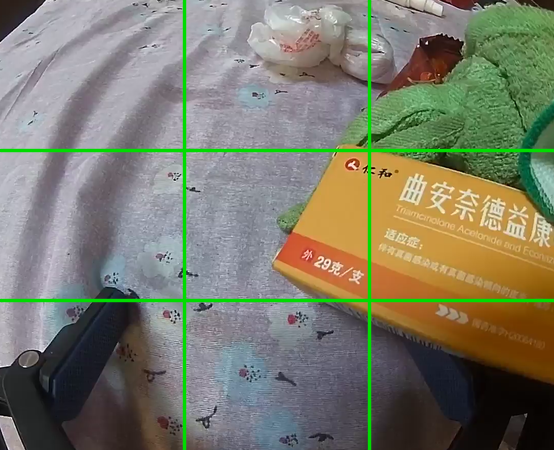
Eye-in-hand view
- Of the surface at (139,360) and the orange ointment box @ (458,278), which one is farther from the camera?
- the surface at (139,360)
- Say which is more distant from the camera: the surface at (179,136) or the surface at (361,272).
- the surface at (179,136)
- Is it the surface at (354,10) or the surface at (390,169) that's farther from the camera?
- the surface at (354,10)
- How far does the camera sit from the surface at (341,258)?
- 78 mm
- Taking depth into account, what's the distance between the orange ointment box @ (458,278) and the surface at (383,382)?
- 58 mm
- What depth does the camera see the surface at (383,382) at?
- 100 mm
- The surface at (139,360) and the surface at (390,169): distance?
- 106 mm
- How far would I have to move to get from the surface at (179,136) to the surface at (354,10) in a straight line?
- 223 mm
